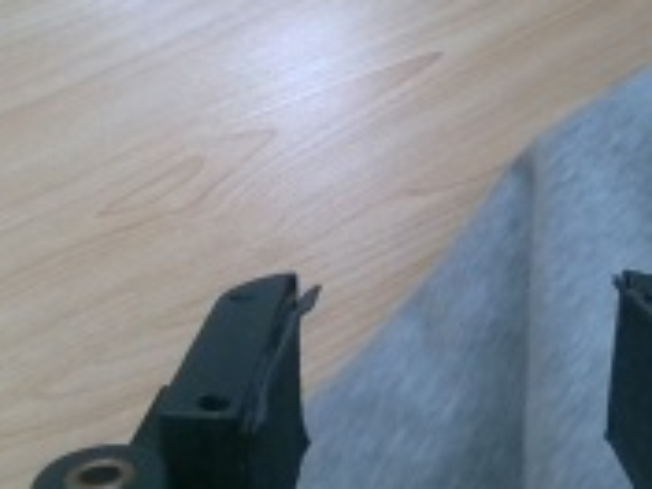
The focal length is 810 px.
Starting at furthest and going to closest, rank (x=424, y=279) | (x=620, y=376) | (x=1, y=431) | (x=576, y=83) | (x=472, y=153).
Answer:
(x=576, y=83), (x=472, y=153), (x=424, y=279), (x=1, y=431), (x=620, y=376)

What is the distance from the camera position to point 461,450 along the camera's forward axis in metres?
0.16

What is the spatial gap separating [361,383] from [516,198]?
2.53 inches

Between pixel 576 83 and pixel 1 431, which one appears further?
pixel 576 83

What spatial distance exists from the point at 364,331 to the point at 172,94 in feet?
0.40

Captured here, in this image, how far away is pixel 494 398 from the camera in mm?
168

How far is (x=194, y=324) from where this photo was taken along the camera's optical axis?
0.691 feet

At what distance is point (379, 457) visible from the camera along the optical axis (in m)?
0.17

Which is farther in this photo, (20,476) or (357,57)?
(357,57)

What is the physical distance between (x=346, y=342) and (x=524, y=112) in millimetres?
112

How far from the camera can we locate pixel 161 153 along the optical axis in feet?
0.85

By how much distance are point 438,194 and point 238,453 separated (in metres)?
0.18

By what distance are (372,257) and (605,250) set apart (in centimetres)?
7.1

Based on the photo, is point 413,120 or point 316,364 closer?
point 316,364

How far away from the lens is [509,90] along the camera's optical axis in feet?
0.91

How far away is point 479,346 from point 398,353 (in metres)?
0.02

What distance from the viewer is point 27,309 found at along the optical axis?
0.22 m

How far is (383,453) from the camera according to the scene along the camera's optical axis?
16.5 cm

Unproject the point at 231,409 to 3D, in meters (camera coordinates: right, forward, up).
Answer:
(-0.008, 0.072, -0.015)

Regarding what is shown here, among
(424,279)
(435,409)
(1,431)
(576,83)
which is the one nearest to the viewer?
(435,409)

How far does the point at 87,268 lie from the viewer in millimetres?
226

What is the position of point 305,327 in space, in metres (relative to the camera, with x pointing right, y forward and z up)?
(-0.005, 0.209, -0.022)

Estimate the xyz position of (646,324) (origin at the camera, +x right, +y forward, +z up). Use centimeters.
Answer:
(3.7, 9.0, -0.9)
